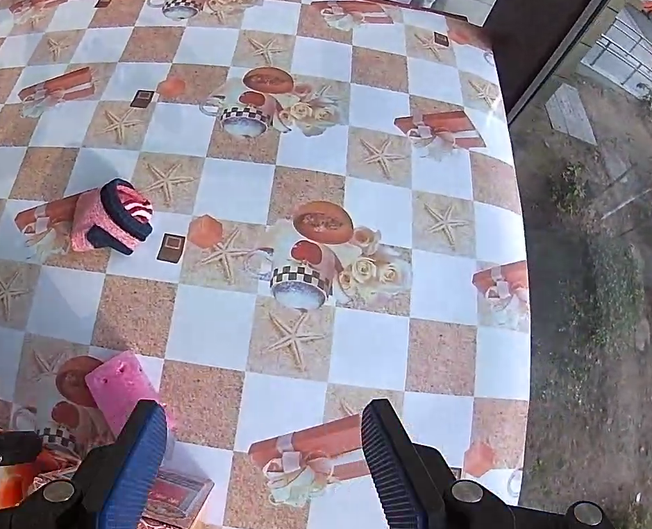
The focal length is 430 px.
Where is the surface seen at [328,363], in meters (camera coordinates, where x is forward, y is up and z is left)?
(0.334, -0.078, -0.003)

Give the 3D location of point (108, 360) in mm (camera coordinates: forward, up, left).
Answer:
(286, -71, 162)

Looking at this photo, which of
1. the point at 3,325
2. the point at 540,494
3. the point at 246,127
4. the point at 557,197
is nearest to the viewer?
the point at 3,325

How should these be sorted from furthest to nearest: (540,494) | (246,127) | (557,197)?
1. (557,197)
2. (540,494)
3. (246,127)

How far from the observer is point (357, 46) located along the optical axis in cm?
45.4

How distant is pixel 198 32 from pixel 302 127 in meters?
0.182

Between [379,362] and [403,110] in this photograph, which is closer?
[379,362]

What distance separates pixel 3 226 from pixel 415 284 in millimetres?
387

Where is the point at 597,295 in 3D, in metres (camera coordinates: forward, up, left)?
(1.269, -0.084, -0.950)

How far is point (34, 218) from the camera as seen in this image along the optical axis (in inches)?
12.93

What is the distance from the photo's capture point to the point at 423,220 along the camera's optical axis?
15.41 inches

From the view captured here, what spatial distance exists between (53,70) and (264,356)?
40.5cm

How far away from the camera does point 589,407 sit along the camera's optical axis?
1147mm

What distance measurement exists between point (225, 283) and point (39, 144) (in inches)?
9.85

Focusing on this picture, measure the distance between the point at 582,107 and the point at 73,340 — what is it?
1969 mm

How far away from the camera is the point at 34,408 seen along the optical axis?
10.88 inches

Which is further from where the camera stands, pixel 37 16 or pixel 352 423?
pixel 37 16

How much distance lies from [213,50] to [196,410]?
1.226 feet

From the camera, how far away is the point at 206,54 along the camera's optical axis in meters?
0.420

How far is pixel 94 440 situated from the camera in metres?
0.280

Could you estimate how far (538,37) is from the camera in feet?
1.519

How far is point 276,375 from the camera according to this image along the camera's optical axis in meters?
0.324
